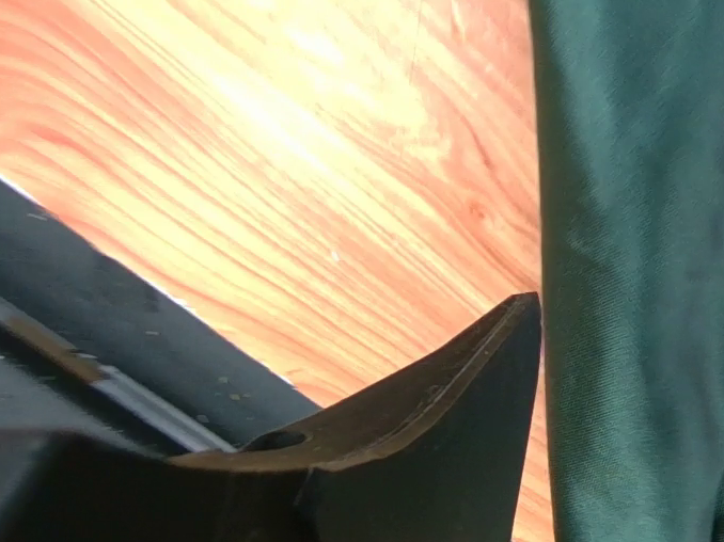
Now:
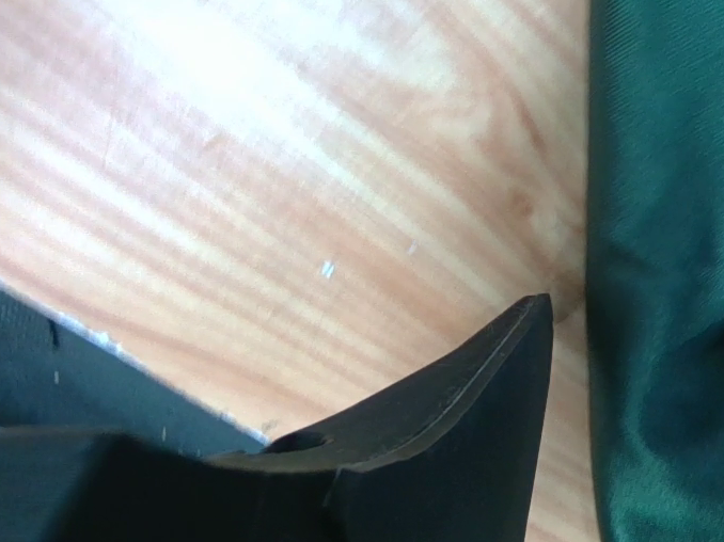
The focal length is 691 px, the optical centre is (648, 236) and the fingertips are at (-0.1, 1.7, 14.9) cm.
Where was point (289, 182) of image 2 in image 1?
[308, 192]
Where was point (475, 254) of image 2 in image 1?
[443, 247]
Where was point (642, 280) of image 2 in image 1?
[589, 277]
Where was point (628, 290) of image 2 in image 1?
[578, 284]
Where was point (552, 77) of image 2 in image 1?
[498, 115]
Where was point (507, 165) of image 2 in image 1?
[466, 181]
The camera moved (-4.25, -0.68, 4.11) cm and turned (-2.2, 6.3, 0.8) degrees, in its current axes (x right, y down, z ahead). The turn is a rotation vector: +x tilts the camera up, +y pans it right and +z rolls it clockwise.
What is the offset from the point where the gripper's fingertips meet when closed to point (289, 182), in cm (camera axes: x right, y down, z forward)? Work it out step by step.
Match in image 1: (308, 192)
Lens distortion: small
With the camera's turn undone = (308, 192) rotated by (2.2, -6.3, -0.8) degrees = (206, 167)
Disparity in x = 206 - 289 = -83 px
Pixels from centre = 206 - 648 = -442 px
Depth = (focal length · move right - pixels from centre · move ahead) / disparity = (691 · (-4.25) - (-442) · 4.11) / (-83) = (-2936.75 - (-1816.62)) / (-83) = -1120.13 / (-83) = 13.5 cm
Right of the camera = (x - centre x) · depth / focal length = (289 - 648) · 13.5 / 691 = -7.0 cm
Down from the camera = (y - centre y) · depth / focal length = (182 - 236) · 13.5 / 691 = -1.1 cm
From the fingertips = (right, down, depth) - fingertips = (-7.0, -1.1, 13.5) - (-0.1, 1.7, 14.9) = (-6.9, -2.8, -1.4) cm
Would the fingertips close on that exact spot? no
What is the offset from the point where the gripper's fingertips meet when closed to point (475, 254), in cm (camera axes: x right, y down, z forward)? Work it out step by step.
Match in image 1: (443, 247)
Lens distortion: small
With the camera's turn undone = (443, 247) rotated by (2.2, -6.3, -0.8) degrees = (357, 224)
Disparity in x = 357 - 475 = -118 px
Pixels from centre = 357 - 648 = -291 px
Depth = (focal length · move right - pixels from centre · move ahead) / disparity = (691 · (-4.25) - (-291) · 4.11) / (-118) = (-2936.75 - (-1196.01)) / (-118) = -1740.74 / (-118) = 14.8 cm
Right of the camera = (x - centre x) · depth / focal length = (475 - 648) · 14.8 / 691 = -3.7 cm
Down from the camera = (y - centre y) · depth / focal length = (254 - 236) · 14.8 / 691 = 0.4 cm
From the fingertips = (right, down, depth) - fingertips = (-3.7, 0.4, 14.8) - (-0.1, 1.7, 14.9) = (-3.6, -1.3, -0.1) cm
Would the fingertips close on that exact spot? maybe
